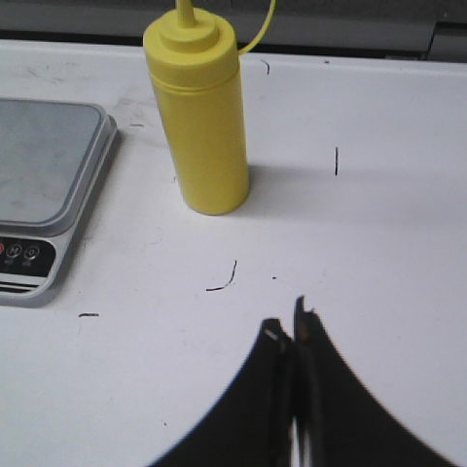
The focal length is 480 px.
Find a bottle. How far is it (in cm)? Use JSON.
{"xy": [190, 44], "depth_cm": 30.3}
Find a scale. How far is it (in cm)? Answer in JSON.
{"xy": [43, 151], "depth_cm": 42.6}
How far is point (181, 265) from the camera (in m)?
0.406
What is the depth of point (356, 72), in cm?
55.8
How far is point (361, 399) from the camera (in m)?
0.077
